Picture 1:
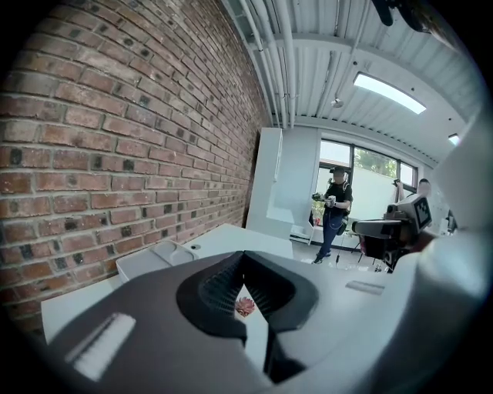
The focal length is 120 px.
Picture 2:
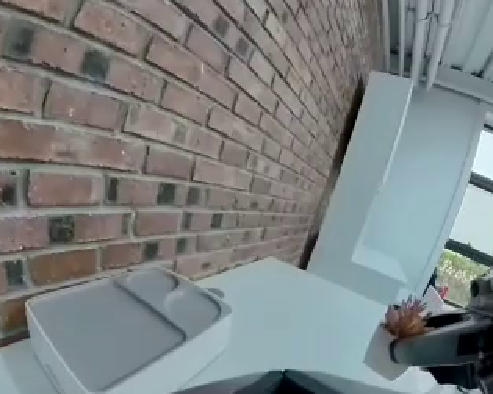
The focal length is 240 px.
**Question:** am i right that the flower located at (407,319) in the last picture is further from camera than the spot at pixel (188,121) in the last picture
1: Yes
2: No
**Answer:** 2

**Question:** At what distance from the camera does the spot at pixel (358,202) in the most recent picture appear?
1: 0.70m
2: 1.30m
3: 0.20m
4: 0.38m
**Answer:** 2

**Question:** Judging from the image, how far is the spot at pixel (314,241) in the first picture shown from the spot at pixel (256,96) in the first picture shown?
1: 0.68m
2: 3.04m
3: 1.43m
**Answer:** 2

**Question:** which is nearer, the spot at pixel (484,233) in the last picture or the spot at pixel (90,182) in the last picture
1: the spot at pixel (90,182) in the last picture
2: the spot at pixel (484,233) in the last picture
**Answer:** 1

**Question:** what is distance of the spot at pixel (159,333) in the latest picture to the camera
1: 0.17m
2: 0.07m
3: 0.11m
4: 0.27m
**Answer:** 4

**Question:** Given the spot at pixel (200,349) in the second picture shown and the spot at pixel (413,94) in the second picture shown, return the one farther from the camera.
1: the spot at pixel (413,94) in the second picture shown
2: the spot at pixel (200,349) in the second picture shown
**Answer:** 1

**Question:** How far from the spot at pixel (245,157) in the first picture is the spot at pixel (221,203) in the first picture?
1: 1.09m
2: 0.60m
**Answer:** 2

